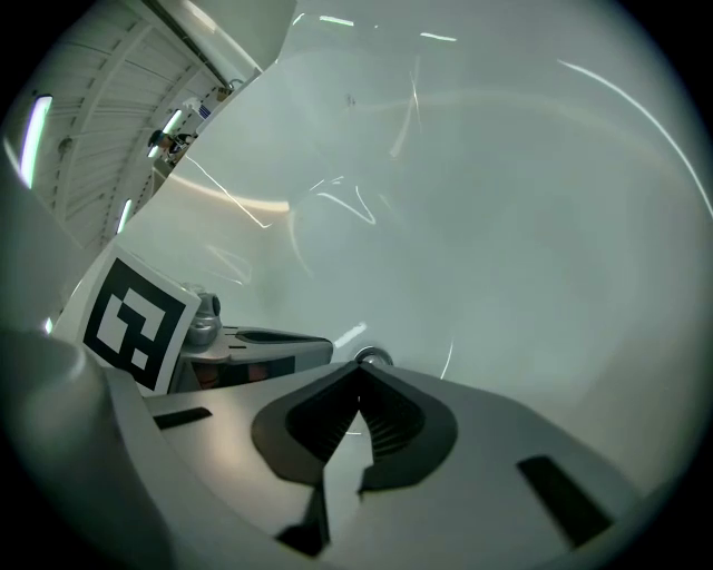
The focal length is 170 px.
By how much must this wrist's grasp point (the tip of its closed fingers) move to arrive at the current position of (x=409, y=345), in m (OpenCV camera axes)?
(0.076, 0.030, 0.109)

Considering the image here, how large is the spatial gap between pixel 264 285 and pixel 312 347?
0.378 meters

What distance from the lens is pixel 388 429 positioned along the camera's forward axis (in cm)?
7.3

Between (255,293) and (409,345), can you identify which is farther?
(255,293)

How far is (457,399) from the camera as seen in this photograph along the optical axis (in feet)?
0.191

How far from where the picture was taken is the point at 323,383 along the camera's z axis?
0.075m

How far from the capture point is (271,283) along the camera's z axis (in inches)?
17.36

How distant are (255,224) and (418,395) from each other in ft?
2.419

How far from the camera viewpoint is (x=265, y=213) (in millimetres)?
593

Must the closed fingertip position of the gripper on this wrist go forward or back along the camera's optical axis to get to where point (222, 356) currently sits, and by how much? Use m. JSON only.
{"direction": "back", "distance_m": 0.025}

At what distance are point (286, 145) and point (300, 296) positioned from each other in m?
0.543

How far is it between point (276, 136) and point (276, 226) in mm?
338

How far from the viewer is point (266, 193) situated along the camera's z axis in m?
0.570

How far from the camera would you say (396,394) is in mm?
69

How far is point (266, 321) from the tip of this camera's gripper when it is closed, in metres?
0.342

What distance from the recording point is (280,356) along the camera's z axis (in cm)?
11.5

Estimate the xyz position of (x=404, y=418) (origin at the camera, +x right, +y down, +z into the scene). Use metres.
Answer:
(0.021, 0.060, 0.062)

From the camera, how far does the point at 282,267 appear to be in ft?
1.475

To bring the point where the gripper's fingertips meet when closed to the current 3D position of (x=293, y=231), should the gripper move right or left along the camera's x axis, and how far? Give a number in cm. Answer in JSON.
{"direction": "left", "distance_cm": 20.2}

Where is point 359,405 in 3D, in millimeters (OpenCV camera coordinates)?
(0, 81, 98)

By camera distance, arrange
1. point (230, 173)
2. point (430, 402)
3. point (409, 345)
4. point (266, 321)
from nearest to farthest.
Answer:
1. point (430, 402)
2. point (409, 345)
3. point (266, 321)
4. point (230, 173)

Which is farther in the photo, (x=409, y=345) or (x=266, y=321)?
(x=266, y=321)

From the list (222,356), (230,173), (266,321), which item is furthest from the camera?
(230,173)

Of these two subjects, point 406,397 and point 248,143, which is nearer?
point 406,397

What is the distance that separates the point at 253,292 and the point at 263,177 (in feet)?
1.515

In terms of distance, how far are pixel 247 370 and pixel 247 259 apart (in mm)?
496

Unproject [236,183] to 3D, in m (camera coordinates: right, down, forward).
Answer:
(-0.487, -0.406, 0.524)
